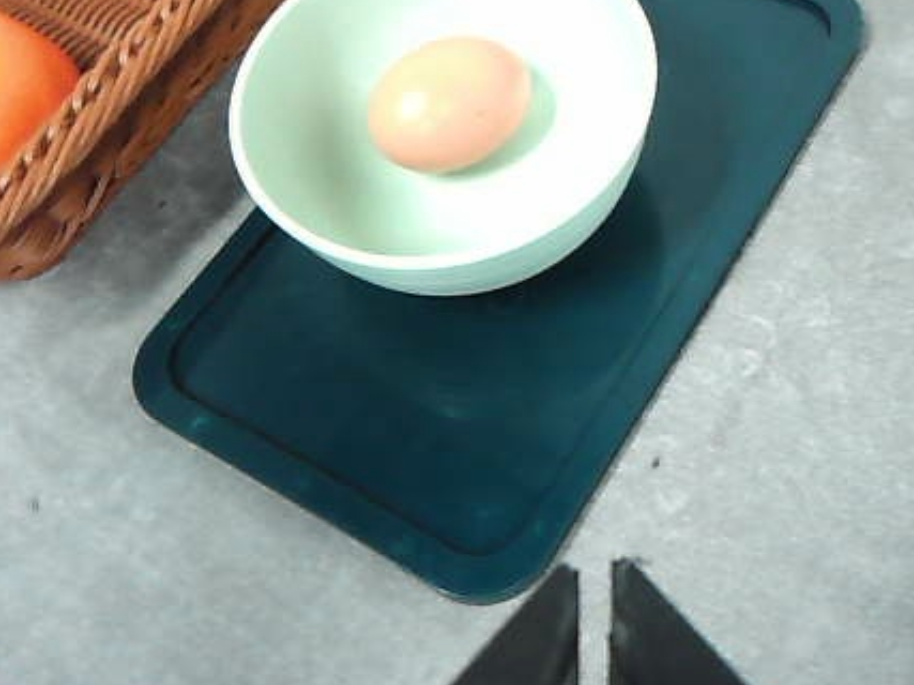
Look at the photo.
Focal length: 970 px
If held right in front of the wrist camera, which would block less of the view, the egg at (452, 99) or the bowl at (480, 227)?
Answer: the egg
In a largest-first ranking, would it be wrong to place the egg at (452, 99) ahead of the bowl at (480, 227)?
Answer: yes
